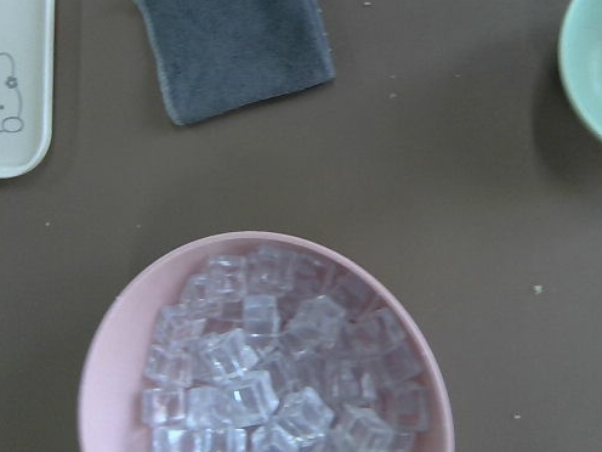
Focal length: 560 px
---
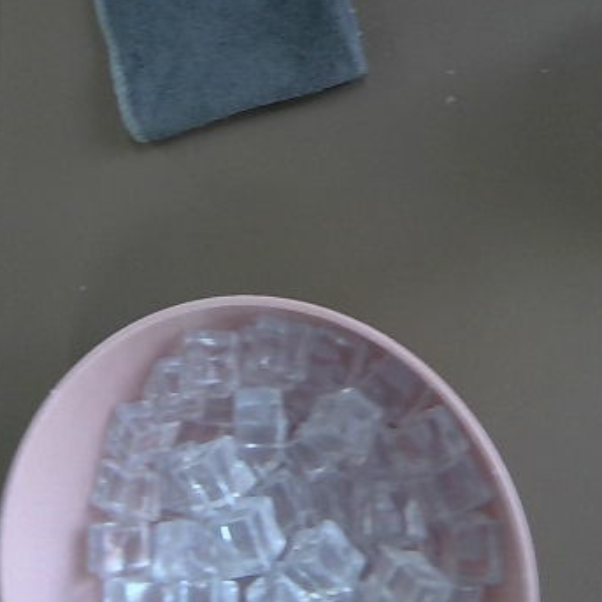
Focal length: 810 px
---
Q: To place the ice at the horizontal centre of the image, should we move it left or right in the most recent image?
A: right
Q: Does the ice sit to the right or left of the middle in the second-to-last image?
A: left
